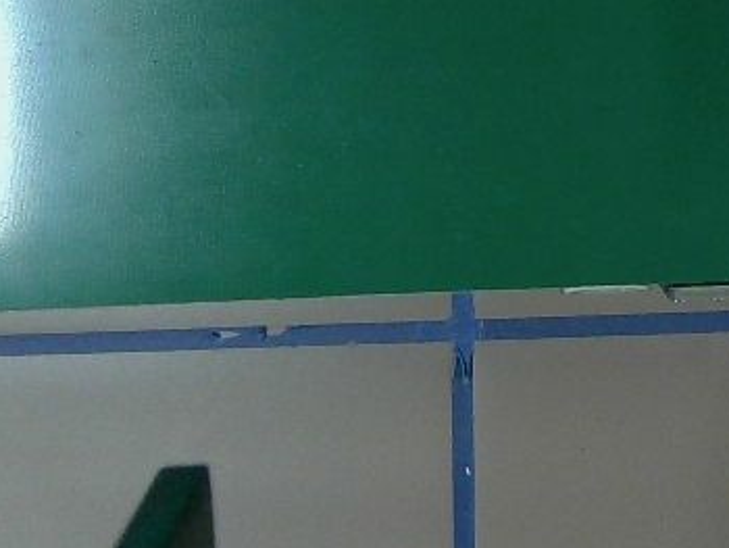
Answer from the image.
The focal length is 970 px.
Side of the glossy dark-green conveyor belt located at (x=561, y=78) with respect to the end effector: left or right? Tell me briefly. Answer: Easy: right.
State the up/down offset of the glossy dark-green conveyor belt located at (x=561, y=78) from the gripper's pointing line in the gripper frame. Tell me briefly. Answer: Looks like 5.6 cm up.
How far ahead, along the approach direction, is the glossy dark-green conveyor belt located at (x=561, y=78) from the gripper fingers? Answer in a sentence. Answer: I'd say 19.0 cm.
